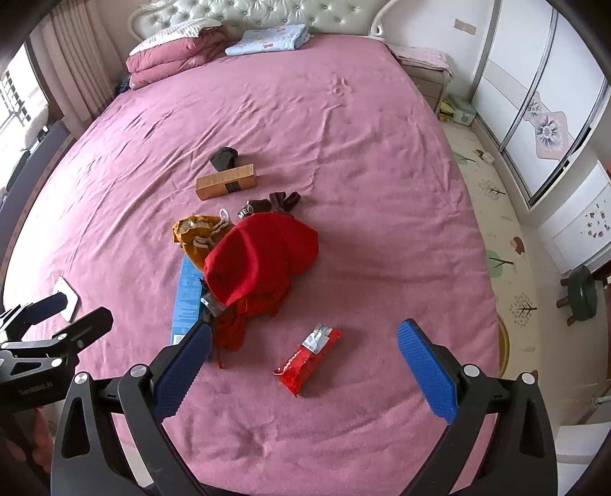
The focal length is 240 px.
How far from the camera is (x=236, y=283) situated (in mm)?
281

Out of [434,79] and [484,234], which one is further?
[434,79]

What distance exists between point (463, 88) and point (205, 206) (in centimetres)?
220.8

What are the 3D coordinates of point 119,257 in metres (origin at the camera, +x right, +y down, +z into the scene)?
(-0.396, 0.002, 0.390)

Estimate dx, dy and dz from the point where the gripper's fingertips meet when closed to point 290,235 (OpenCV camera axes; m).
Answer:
(-0.020, -0.066, 0.189)

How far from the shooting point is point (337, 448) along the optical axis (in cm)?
23.7

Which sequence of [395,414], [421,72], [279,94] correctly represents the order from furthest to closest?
[421,72]
[279,94]
[395,414]

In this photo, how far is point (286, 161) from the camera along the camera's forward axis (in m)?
0.471

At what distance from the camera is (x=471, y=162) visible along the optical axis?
3.887 feet

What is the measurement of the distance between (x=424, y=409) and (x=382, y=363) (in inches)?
3.98

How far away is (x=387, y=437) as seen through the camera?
237mm

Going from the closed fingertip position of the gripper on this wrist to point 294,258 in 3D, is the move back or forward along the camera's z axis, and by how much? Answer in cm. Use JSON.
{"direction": "forward", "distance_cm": 18.7}

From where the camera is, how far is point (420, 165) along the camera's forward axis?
460 millimetres

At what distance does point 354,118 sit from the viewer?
54.0cm

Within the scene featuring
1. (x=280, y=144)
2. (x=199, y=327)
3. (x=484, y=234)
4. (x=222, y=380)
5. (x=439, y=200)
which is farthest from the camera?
(x=484, y=234)

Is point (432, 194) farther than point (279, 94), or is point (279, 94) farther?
point (279, 94)

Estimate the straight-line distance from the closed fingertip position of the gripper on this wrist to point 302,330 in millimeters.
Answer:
203

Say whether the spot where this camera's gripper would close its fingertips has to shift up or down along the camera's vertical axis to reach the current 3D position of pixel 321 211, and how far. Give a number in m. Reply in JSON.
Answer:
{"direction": "up", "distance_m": 0.116}

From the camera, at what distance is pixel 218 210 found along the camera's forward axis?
0.427m

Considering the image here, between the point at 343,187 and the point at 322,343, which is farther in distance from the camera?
the point at 343,187

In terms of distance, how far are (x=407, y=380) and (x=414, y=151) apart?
489 millimetres

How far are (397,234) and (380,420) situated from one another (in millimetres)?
300

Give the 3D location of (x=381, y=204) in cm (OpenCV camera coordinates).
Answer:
(14.4, -9.7, 41.3)

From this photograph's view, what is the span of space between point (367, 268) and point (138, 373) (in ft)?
1.108

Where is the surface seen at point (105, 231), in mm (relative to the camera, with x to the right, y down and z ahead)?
(-493, -64, 426)

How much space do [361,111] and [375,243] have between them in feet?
1.411

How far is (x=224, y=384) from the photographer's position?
28.9 cm
